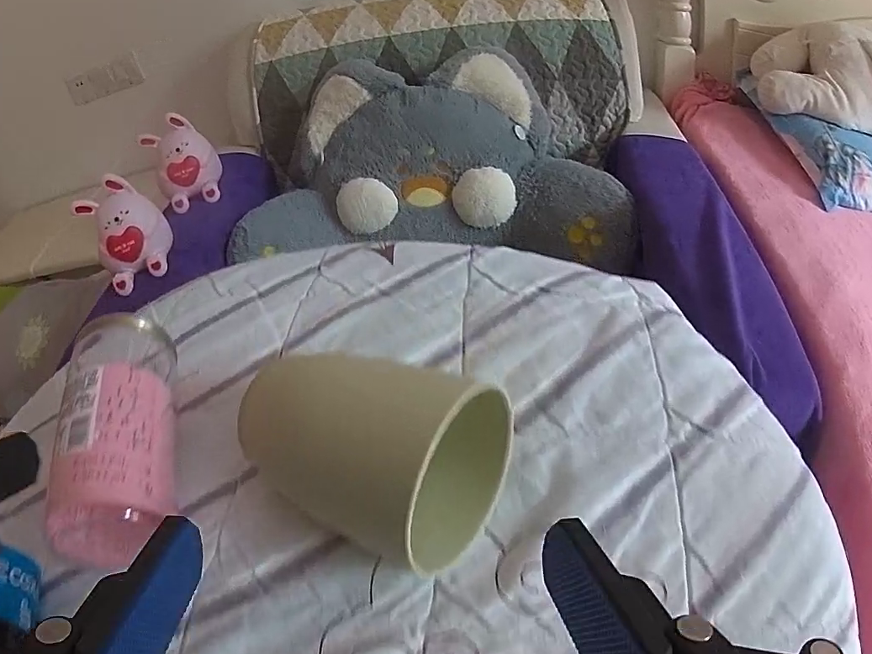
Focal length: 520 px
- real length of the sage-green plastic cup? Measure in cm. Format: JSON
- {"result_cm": 12.0}
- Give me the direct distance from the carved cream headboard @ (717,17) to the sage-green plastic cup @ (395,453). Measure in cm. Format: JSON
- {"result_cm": 111.1}
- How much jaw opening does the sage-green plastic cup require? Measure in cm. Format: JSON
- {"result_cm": 7.0}
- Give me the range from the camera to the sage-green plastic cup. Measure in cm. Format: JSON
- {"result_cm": 17.2}
